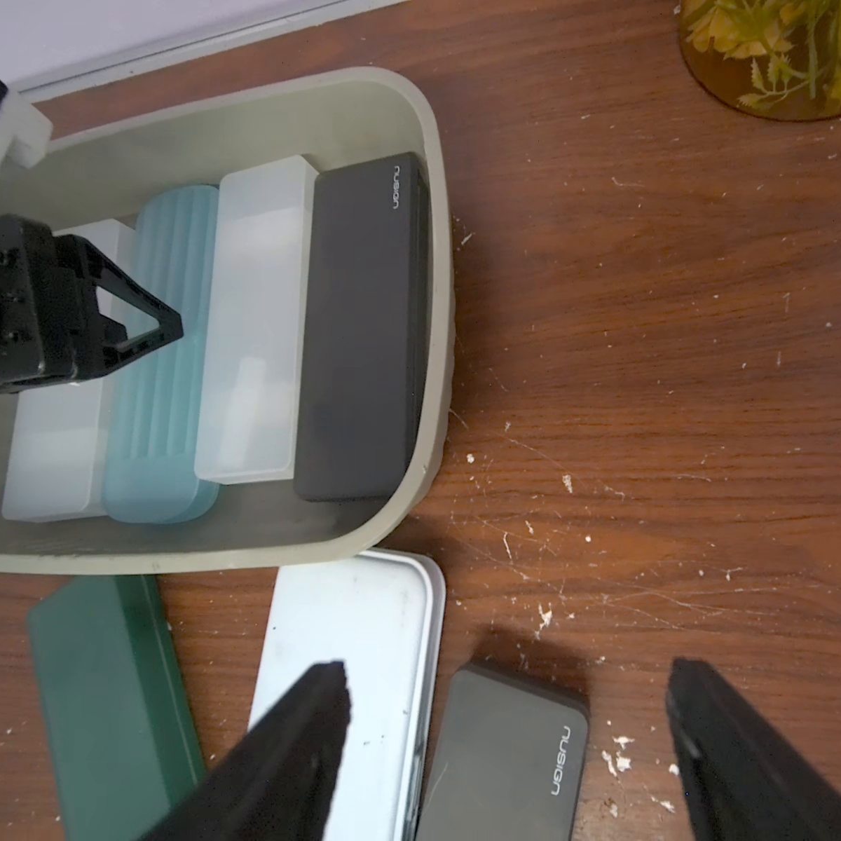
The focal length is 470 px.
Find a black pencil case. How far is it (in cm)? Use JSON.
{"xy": [503, 758], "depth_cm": 21.8}
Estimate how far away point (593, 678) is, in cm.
24.1
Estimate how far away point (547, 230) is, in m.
0.301
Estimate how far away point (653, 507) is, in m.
0.252
